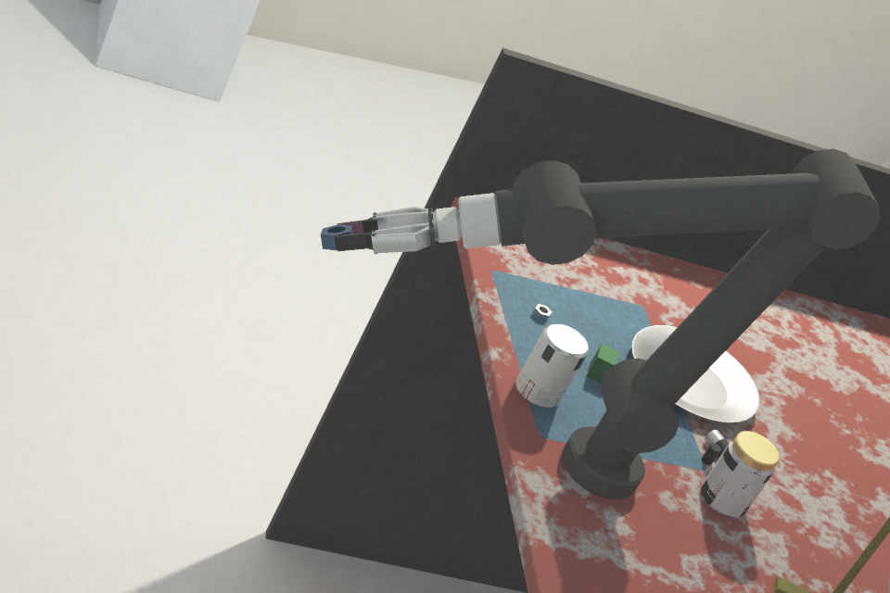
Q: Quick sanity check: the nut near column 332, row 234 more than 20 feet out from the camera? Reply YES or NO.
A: NO
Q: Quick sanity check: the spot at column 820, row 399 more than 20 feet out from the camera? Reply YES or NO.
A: NO
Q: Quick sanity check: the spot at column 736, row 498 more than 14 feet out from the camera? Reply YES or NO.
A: NO
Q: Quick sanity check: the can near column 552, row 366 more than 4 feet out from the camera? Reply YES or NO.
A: YES
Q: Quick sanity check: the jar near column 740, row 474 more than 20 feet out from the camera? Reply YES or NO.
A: NO
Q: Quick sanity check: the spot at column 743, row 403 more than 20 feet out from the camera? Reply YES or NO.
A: NO
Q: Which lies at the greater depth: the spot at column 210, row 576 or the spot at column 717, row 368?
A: The spot at column 210, row 576
